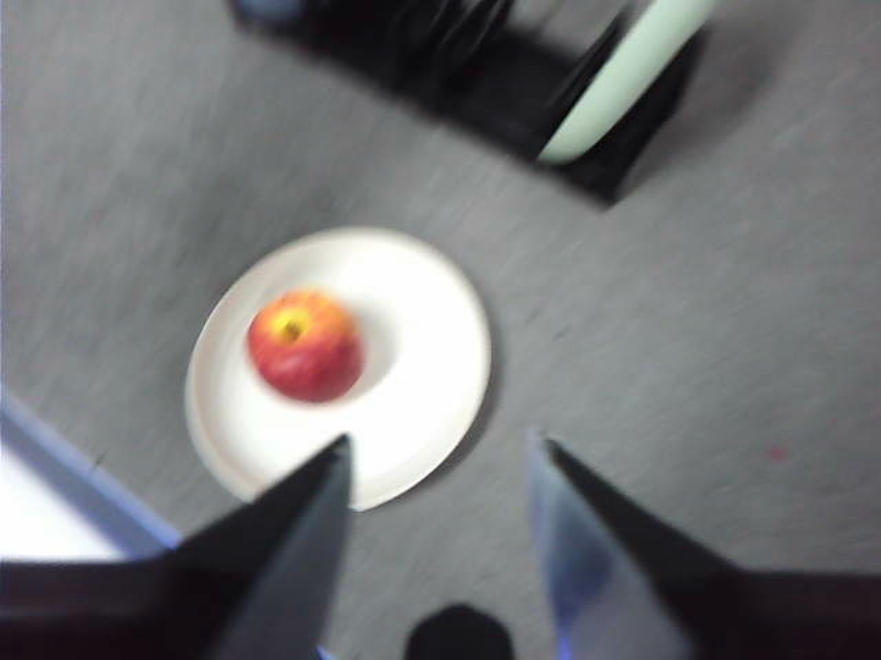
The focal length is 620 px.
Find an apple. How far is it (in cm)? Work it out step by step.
Location: (306, 345)
Endpoints: (266, 305), (349, 388)
Span in pixels = sqrt((349 - 266)**2 + (388 - 305)**2) = 117 px
Real span ~ 7.5 cm
Depth = focal length * real span / span in pixels = 620 * 7.5 / 117 = 39.7 cm
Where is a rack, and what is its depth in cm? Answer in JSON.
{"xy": [454, 61], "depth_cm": 51.1}
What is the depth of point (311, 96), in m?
0.559
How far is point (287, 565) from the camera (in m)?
0.087
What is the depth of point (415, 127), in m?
0.539
